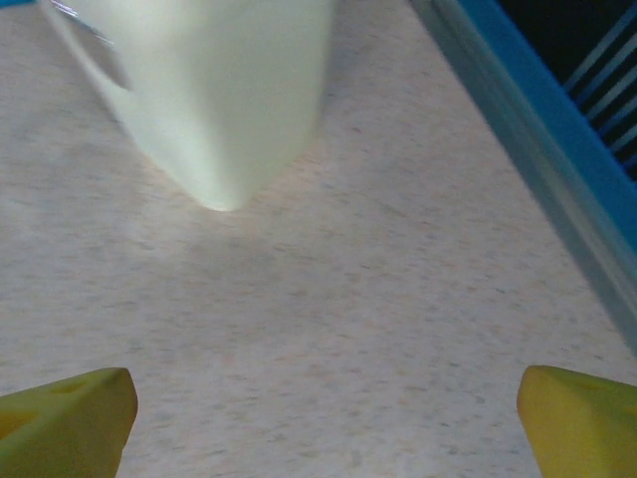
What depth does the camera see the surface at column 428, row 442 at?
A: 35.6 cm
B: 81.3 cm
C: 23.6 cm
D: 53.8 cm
C: 23.6 cm
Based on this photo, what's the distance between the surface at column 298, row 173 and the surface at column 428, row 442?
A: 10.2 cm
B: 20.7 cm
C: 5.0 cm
B: 20.7 cm
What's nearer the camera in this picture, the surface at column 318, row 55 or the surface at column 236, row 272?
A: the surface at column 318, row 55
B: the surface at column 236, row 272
A: the surface at column 318, row 55
